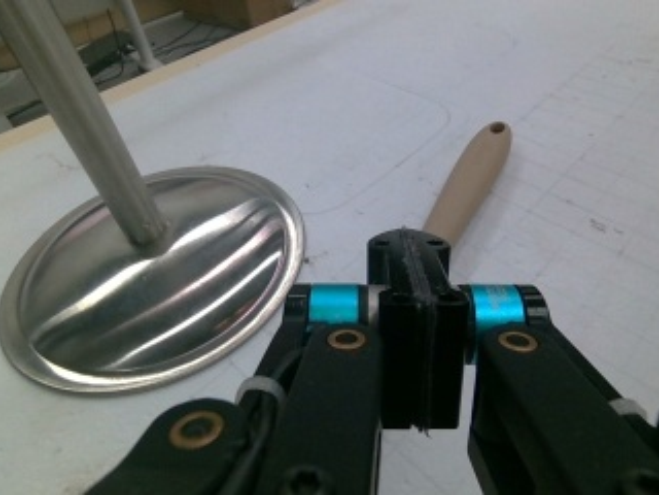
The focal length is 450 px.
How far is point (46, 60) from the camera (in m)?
0.148
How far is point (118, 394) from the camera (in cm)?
17.8
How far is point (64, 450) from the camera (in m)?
0.164
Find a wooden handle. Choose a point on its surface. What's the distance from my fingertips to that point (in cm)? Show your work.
Where the fingertips would meet: pixel (398, 277), depth ≈ 11.4 cm
Wooden handle: pixel (480, 163), depth ≈ 24.0 cm
Ahead = object depth - fingertip depth = 24.0 - 11.4 = 12.6 cm
Right of the fingertips ≈ 5.5 cm
Down from the fingertips ≈ -5.2 cm
Straight-line distance = √(ahead² + right² + down²) = √(12.6² + 5.5² + (-5.2)²) = 14.7 cm
